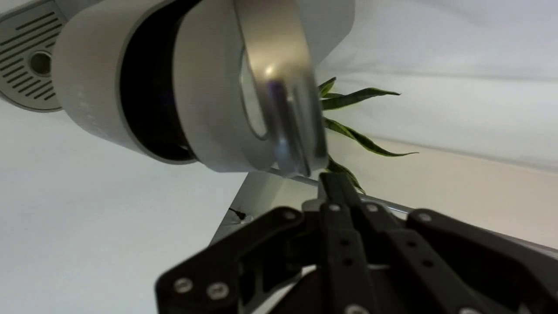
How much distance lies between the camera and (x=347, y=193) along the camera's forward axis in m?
0.143

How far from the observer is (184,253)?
66.3 cm

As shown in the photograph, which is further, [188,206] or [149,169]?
[188,206]

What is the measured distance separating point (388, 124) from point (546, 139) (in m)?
0.420

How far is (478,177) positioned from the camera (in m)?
1.030

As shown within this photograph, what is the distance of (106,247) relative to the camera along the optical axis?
51.4 centimetres

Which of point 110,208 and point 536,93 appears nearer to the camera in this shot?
point 110,208

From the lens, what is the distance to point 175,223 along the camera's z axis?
2.048 feet

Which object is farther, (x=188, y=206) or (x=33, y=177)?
(x=188, y=206)

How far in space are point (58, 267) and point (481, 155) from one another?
3.729ft

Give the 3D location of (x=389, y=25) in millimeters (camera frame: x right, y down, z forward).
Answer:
(264, -316, 765)

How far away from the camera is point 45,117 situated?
0.399m

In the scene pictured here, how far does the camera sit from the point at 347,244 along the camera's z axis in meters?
0.096

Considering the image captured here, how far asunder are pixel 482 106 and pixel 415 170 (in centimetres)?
31.5

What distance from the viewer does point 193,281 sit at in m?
0.086

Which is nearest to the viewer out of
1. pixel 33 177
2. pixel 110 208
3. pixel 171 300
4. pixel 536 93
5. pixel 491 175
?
pixel 171 300

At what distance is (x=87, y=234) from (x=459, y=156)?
1079mm

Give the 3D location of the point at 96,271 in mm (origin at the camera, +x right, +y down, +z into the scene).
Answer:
(-290, 180, 511)

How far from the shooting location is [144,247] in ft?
1.893

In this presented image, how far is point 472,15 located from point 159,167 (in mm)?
693

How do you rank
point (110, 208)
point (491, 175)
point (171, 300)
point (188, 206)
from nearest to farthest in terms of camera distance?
point (171, 300), point (110, 208), point (188, 206), point (491, 175)

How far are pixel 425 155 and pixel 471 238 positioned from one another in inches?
43.35

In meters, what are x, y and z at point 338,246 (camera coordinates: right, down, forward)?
(0.018, 0.026, 0.095)
